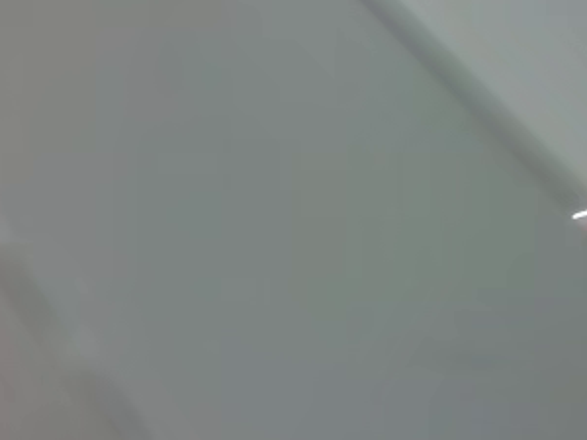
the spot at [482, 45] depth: 1.010 m
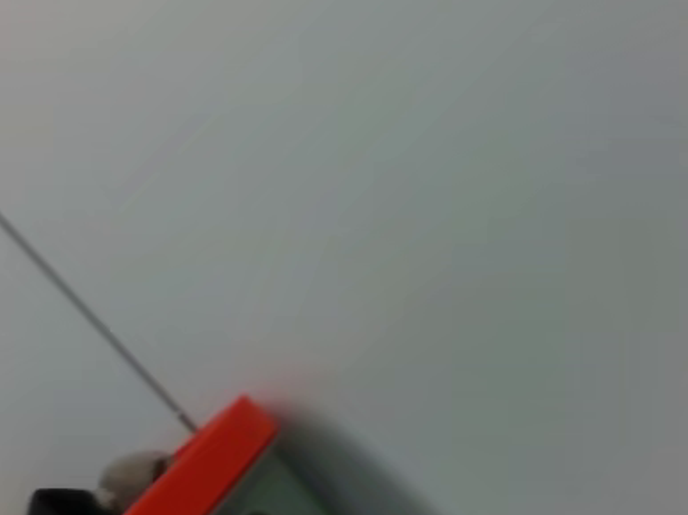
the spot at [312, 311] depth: 0.512 m
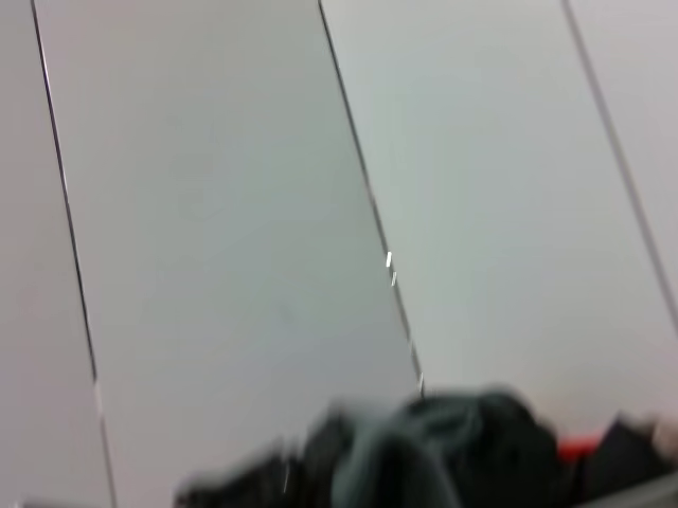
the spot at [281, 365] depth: 0.842 m
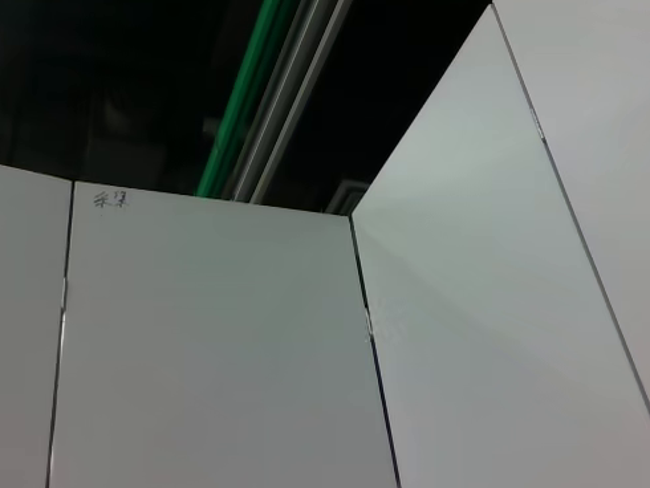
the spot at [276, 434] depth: 0.986 m
